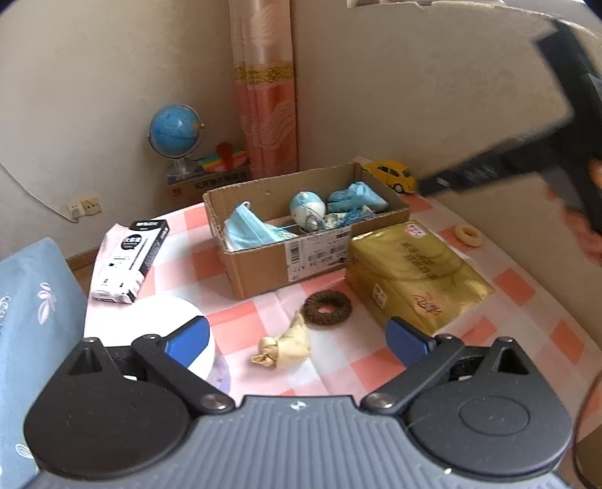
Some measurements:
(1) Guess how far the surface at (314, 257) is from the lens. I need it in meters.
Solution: Roughly 0.300 meters.
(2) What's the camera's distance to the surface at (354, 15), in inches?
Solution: Roughly 17.3 inches from the viewpoint.
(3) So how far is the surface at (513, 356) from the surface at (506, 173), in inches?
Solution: ~4.2 inches
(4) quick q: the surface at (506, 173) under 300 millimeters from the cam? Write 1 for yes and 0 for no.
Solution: 1
